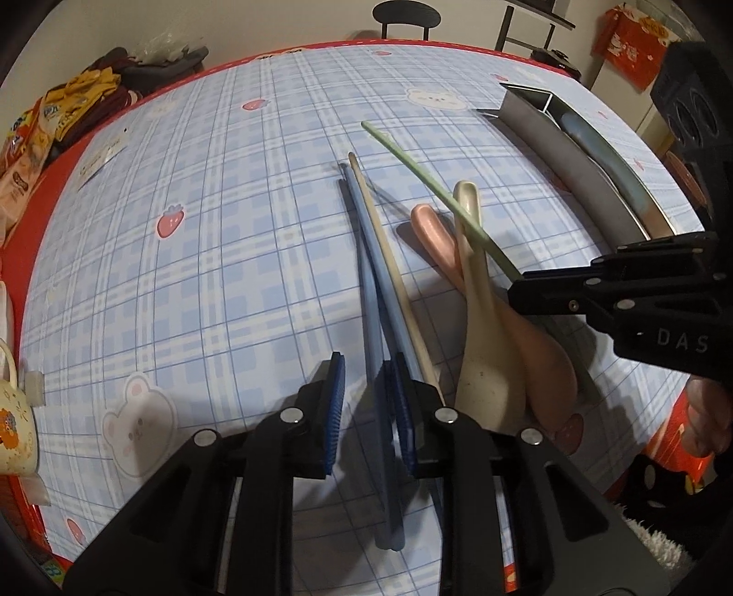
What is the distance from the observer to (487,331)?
12.1cm

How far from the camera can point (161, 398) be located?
115mm

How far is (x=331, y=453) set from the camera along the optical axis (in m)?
0.074

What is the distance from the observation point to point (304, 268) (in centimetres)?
15.0

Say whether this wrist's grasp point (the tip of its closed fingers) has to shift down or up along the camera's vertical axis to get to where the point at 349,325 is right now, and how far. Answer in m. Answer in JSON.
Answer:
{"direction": "up", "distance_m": 0.020}

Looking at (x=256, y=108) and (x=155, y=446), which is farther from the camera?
(x=256, y=108)

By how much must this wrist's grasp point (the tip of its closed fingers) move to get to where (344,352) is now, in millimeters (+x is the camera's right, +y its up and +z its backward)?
(-10, 7, -1)

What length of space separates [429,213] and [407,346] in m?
0.074

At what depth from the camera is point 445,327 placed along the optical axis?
5.47 inches

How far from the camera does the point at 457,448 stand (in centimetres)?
6.3

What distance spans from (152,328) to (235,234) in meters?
0.078

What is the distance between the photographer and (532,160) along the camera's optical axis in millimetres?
206

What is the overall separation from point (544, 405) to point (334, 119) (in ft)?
0.843

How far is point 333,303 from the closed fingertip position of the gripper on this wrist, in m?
0.036

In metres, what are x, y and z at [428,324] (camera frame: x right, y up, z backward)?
(0.031, -0.015, -0.139)

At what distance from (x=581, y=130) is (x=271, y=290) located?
34.6 centimetres

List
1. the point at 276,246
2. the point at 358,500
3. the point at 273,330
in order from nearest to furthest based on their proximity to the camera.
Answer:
the point at 358,500 < the point at 273,330 < the point at 276,246

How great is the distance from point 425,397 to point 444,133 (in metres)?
0.218

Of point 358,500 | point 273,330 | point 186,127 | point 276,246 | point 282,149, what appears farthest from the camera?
point 186,127

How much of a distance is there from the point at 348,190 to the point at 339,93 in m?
0.152

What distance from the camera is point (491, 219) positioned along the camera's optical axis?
6.71 inches

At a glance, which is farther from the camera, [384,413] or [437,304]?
[437,304]

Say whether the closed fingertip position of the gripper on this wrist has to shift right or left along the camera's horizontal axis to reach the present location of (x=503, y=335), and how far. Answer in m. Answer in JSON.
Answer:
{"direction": "right", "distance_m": 0.065}

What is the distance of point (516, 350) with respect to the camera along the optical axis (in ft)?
0.390

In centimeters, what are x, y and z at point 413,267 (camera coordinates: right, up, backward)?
(2.6, 1.4, -15.2)

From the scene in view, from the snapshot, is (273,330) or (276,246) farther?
(276,246)

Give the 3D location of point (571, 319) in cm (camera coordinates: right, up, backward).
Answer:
(12.8, -1.6, -14.3)
